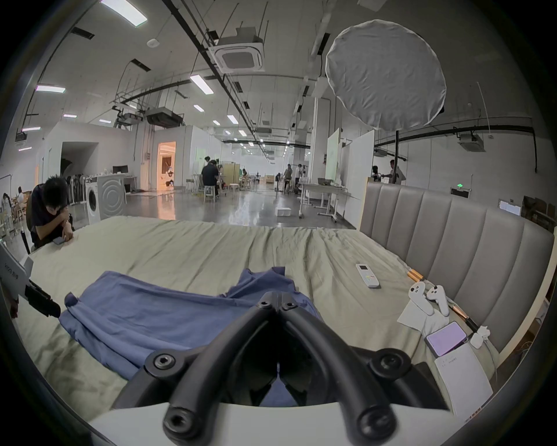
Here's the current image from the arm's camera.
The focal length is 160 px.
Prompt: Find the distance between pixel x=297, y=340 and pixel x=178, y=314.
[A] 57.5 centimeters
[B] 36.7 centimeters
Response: B

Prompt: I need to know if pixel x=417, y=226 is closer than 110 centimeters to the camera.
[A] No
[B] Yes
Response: B

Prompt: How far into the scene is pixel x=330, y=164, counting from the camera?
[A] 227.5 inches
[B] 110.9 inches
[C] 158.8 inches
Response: C

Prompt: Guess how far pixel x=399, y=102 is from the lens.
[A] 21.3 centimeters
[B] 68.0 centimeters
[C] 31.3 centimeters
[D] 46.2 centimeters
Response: B

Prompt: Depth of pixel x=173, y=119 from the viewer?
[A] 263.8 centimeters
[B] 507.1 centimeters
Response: B

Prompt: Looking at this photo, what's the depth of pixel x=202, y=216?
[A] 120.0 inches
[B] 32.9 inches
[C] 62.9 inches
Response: A

